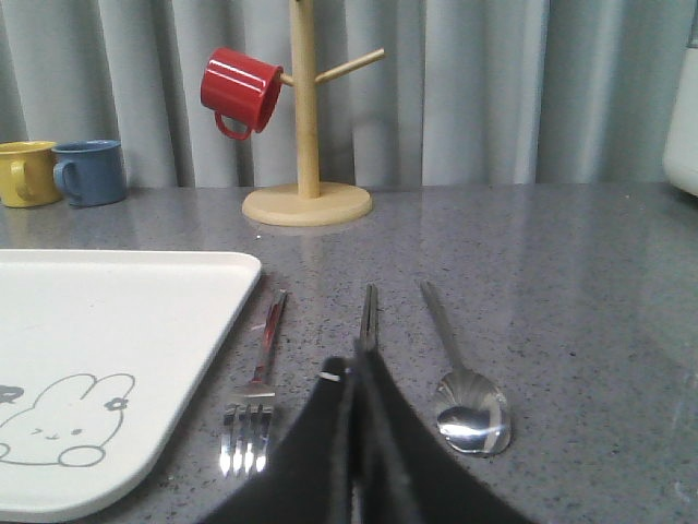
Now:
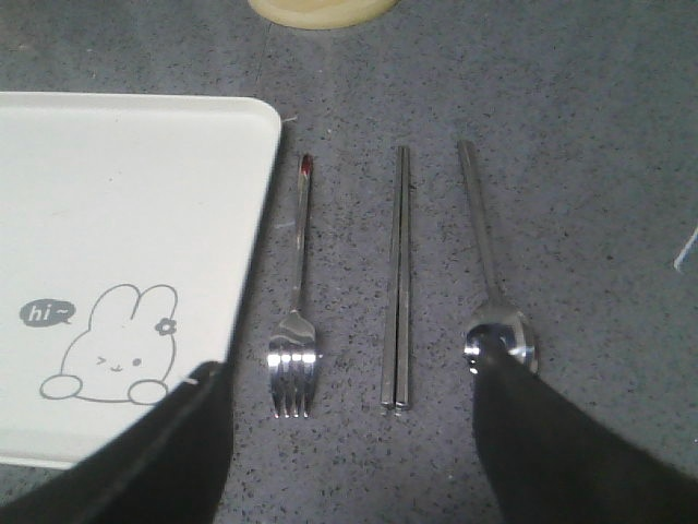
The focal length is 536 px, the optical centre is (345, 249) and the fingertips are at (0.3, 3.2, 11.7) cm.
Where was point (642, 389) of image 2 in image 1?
[628, 449]
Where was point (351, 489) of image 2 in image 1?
out of view
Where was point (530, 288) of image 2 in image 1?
[498, 375]
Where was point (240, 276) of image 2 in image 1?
[201, 365]
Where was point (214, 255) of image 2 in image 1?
[180, 353]
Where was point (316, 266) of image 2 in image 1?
[283, 361]
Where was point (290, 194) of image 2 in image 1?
[263, 315]
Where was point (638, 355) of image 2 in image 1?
[617, 423]
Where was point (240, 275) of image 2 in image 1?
[202, 364]
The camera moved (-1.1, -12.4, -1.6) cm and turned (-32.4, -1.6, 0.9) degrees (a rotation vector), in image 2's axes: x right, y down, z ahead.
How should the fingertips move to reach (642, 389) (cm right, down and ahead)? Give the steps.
Same point in image 1: (628, 449)
Lens distortion: small
Corrected for the turn = (628, 449) rotated by (32.4, 1.6, -0.9) degrees = (636, 132)
Disparity in y = 132 - 389 = -257 px
Pixels from centre = 132 - 249 = -117 px
Depth = (focal length * move down - pixels from centre * move ahead) / disparity = (536 * (-12.4) - (-117) * (-1.6)) / (-257) = (-6646.4 - 187.2) / (-257) = -6833.6 / (-257) = 26.6 cm
Right of the camera = (x - centre x) * depth / focal length = (642 - 345) * 26.6 / 536 = 14.7 cm
Down from the camera = (y - centre y) * depth / focal length = (389 - 249) * 26.6 / 536 = 6.9 cm
From the fingertips = (right, down, depth) - fingertips = (14.7, 6.9, 26.6) - (0.3, 3.2, 11.7) = (14.4, 3.7, 14.9) cm
Would the fingertips close on that exact spot? no
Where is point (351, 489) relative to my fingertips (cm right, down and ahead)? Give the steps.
Same point in image 1: out of view, so can't triangulate
Estimated depth ≈ 24.5 cm
Right of the camera = (x - centre x) * depth / focal length = (351 - 345) * 24.5 / 536 = 0.3 cm
Down from the camera = (y - centre y) * depth / focal length = (489 - 249) * 24.5 / 536 = 11.0 cm
From the fingertips = (right, down, depth) - fingertips = (0.3, 11.0, 24.5) - (0.3, 3.2, 11.7) = (0.0, 7.8, 12.8) cm
Would the fingertips close on that exact spot? no
